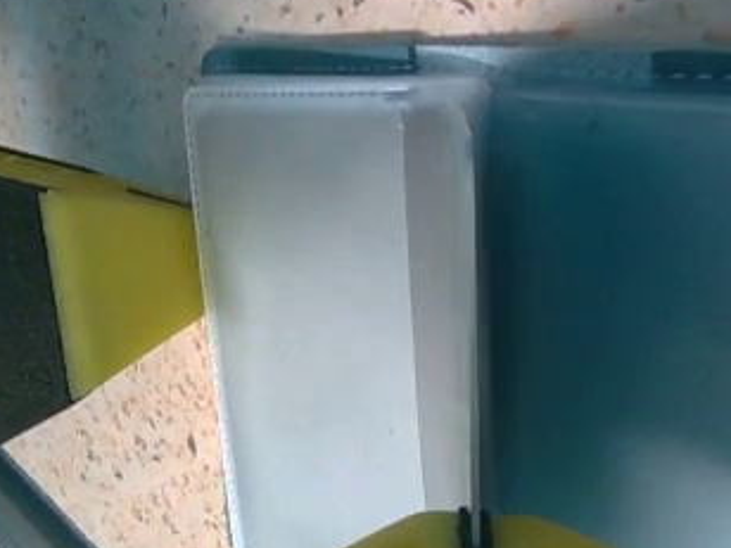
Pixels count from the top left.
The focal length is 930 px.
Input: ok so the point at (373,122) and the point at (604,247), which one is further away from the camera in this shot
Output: That's the point at (373,122).
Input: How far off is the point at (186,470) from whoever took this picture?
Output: About 9.1 in from the camera.
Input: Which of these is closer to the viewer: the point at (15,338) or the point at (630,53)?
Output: Going with the point at (630,53).
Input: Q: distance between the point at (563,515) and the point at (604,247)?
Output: They're about 1.6 in apart.
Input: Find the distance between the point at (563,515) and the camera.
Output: About 5.0 in.
